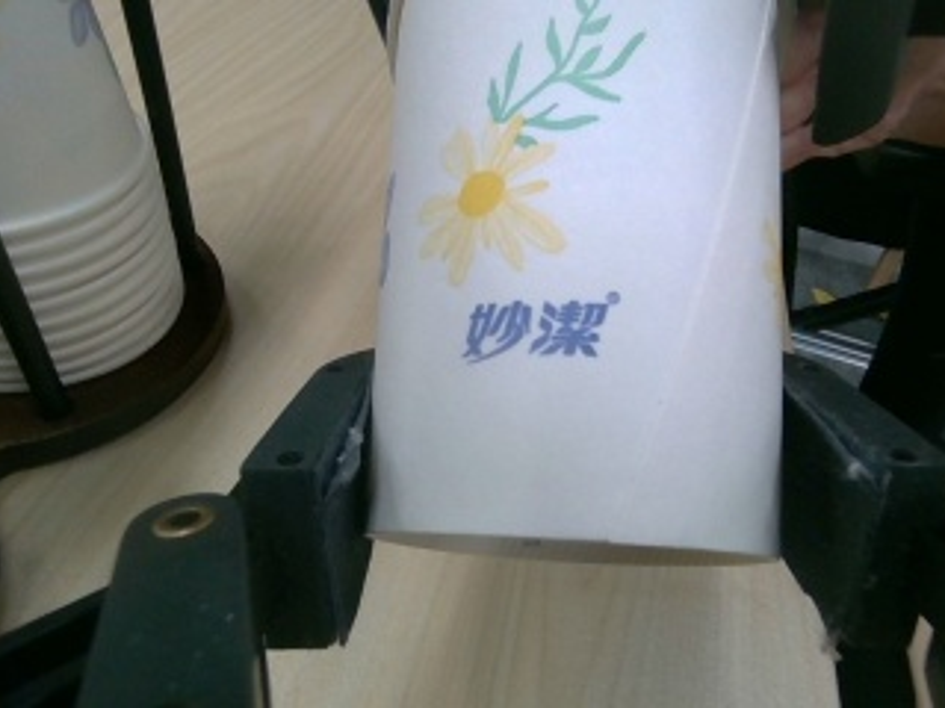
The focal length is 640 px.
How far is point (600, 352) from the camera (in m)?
0.059
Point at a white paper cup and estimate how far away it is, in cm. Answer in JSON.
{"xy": [577, 376], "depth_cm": 5.9}
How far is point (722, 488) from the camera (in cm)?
6.1
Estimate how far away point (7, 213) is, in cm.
13.3
